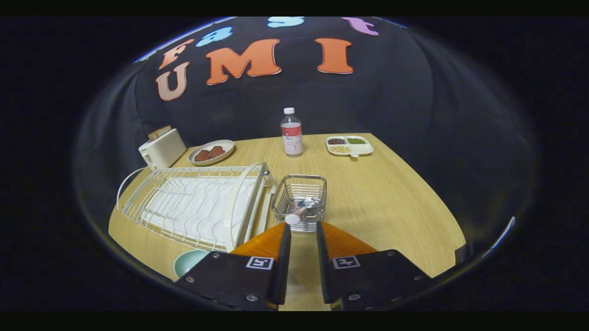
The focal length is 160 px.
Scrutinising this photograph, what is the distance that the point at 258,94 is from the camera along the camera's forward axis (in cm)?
55.7

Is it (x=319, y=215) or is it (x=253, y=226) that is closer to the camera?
(x=319, y=215)

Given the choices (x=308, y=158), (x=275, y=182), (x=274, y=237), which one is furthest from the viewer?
(x=308, y=158)

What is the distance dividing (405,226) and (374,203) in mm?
92

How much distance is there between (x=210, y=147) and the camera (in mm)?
586

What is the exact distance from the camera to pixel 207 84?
0.51 m

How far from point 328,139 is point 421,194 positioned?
1.239 feet

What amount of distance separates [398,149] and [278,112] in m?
0.60

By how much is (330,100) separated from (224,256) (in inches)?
24.90

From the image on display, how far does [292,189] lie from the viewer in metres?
0.30

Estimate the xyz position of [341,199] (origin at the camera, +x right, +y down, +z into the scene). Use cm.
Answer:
(10.0, 8.3, 31.9)

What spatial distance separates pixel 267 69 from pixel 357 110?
404mm

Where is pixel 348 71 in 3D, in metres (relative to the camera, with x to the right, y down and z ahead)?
(0.202, -0.418, 0.480)

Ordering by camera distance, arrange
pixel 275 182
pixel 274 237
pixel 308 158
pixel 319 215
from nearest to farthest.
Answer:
pixel 274 237 → pixel 319 215 → pixel 275 182 → pixel 308 158

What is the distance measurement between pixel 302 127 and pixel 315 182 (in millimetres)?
354

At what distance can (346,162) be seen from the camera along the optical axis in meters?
0.44

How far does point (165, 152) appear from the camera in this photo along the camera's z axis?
0.47 metres

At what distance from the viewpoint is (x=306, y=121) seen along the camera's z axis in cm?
62.2

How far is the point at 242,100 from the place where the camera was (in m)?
0.57

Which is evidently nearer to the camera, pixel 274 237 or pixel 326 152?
pixel 274 237

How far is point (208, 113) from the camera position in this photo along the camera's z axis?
0.60 meters

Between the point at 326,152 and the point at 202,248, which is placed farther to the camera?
the point at 326,152

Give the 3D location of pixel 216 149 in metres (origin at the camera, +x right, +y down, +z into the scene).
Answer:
(-0.302, -0.074, 0.559)
